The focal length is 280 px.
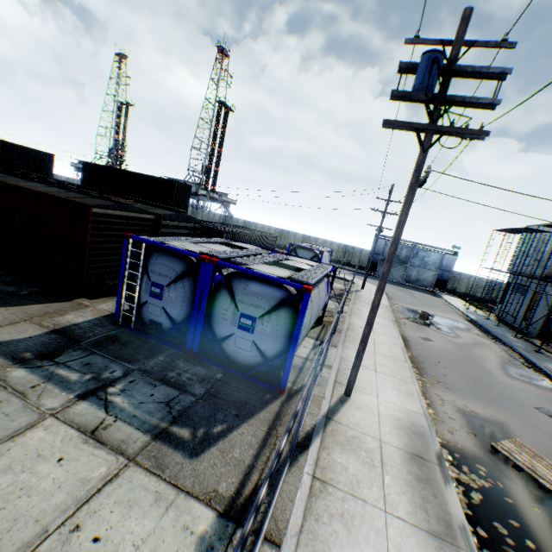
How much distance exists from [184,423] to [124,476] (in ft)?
4.63

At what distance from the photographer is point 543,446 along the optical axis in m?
8.27

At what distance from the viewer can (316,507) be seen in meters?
4.63

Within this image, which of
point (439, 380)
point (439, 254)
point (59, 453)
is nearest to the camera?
point (59, 453)

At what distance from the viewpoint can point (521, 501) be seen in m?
6.02

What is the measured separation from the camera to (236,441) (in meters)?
5.59

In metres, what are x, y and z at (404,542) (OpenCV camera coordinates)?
(2.06, 4.25, 4.41)

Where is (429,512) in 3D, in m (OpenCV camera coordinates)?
(2.78, 4.30, 5.02)

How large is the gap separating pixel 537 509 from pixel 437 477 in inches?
88.9

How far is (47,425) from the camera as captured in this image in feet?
16.3

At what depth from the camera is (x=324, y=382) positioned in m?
8.55

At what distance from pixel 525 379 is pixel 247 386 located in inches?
571

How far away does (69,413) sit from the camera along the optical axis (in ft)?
17.4

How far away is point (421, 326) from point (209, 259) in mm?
16655

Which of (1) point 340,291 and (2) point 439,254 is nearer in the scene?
(1) point 340,291

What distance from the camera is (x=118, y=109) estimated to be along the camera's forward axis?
242 feet

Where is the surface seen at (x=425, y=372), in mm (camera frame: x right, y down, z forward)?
(6278, 4034, 11578)

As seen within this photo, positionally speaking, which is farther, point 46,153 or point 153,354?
point 46,153

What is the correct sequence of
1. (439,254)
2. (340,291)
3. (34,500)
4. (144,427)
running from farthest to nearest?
(439,254)
(340,291)
(144,427)
(34,500)

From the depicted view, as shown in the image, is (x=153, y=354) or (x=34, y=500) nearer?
(x=34, y=500)

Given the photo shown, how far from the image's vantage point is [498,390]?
1148 centimetres

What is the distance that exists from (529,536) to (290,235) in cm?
4316

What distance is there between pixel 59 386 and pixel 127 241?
170 inches
